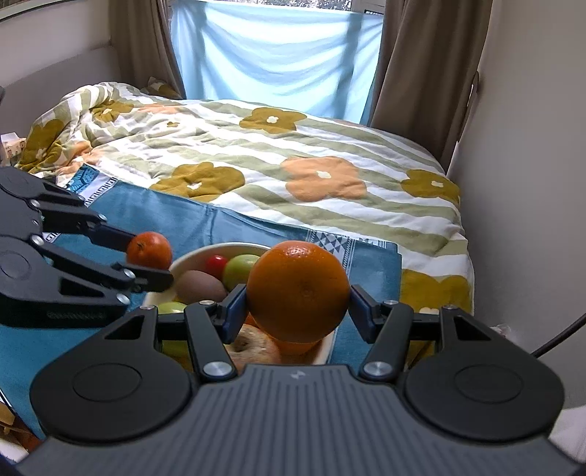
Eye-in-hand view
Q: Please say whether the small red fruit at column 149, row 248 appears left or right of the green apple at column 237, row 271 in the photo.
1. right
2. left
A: 2
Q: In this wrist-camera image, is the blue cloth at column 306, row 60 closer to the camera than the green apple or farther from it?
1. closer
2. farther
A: 2
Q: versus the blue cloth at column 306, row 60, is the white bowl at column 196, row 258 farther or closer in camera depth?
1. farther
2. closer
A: 2
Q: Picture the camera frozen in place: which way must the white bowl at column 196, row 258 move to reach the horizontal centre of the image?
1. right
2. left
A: 1
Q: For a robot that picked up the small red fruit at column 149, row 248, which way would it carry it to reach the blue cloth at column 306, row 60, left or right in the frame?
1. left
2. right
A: 2
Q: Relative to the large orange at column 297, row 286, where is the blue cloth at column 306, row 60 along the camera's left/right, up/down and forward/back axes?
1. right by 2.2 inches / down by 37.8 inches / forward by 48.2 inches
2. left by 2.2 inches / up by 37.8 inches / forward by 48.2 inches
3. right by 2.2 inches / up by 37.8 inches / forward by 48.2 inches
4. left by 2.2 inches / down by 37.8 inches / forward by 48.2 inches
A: 3
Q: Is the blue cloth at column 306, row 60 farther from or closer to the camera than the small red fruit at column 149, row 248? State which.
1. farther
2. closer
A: 1
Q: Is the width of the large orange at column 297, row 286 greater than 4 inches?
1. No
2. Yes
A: 1
